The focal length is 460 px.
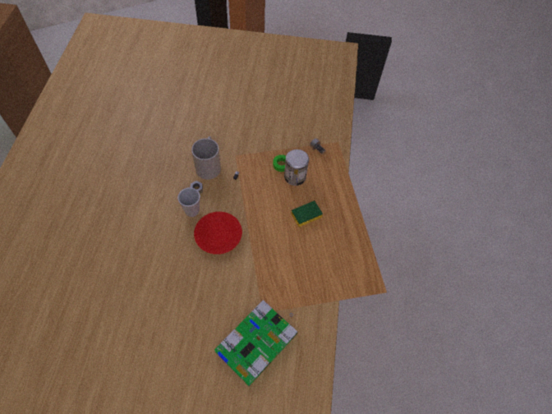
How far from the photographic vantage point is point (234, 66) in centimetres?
181.7

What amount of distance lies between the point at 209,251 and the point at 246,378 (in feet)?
1.259

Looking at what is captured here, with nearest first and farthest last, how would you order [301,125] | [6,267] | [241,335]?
1. [241,335]
2. [6,267]
3. [301,125]

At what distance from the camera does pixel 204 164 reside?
146.9 cm

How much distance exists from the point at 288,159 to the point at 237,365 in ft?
2.073

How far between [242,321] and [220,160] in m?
0.575

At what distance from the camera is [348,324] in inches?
88.58

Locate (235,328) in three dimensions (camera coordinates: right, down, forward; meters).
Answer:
(-0.112, 0.336, 1.269)

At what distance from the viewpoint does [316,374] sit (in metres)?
1.237

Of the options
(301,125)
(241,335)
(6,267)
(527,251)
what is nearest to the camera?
(241,335)

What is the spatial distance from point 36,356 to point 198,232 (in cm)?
55.5

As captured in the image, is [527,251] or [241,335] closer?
[241,335]

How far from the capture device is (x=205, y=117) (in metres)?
1.679

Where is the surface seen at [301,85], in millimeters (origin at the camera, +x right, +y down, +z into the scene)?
(99, -469, 1779)

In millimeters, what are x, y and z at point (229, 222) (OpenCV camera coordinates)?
(-146, 48, 1451)

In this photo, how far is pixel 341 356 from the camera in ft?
7.122

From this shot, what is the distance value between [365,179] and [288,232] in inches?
53.07

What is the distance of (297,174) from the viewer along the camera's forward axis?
1478 millimetres

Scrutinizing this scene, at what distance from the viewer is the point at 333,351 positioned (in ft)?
4.162

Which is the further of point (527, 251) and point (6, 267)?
point (527, 251)

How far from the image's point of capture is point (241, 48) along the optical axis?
1.871 meters

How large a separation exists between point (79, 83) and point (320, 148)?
0.959 metres
